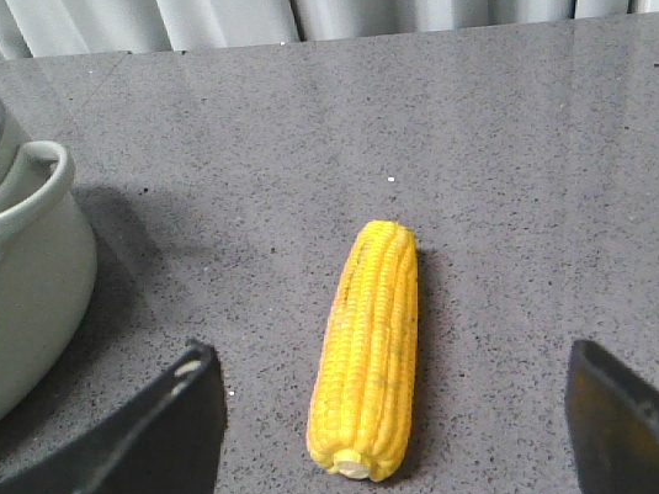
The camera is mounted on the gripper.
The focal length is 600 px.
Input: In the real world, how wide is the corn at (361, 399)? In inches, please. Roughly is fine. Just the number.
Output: 2
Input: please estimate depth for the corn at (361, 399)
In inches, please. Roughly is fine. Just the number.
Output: 11
